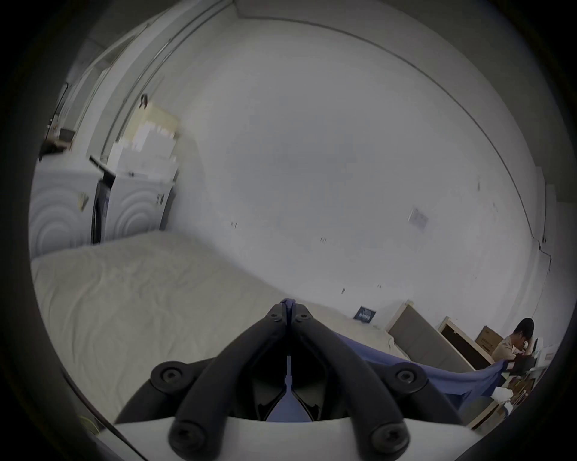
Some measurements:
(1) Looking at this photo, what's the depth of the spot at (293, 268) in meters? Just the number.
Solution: 1.24
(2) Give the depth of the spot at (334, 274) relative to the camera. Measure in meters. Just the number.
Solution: 1.23
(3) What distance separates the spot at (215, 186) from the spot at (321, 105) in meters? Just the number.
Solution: 1.05
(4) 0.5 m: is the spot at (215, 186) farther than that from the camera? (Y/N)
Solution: Y
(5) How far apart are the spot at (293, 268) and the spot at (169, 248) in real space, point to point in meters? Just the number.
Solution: 0.88
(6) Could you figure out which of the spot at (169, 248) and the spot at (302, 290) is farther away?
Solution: spot at (302, 290)
